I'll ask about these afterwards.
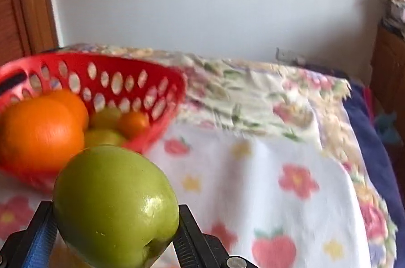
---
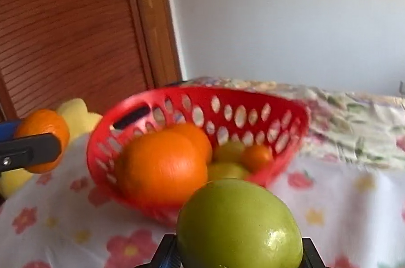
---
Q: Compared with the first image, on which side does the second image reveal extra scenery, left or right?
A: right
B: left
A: B
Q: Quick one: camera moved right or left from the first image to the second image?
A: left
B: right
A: A
